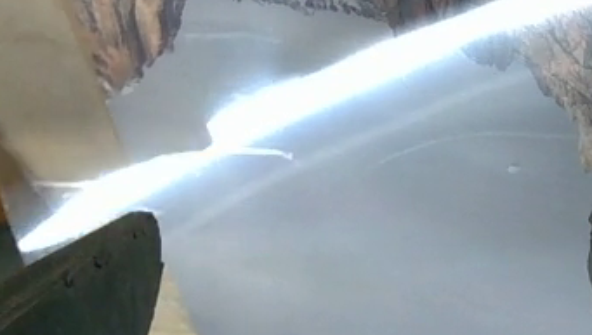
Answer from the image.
When the spot at (591, 306) and the spot at (282, 313) are compared by camera distance, the farther is the spot at (282, 313).
The spot at (282, 313) and the spot at (46, 290) sit about 143 millimeters from each other.
By my estimate, the spot at (540, 59) is 130 millimeters from the camera.
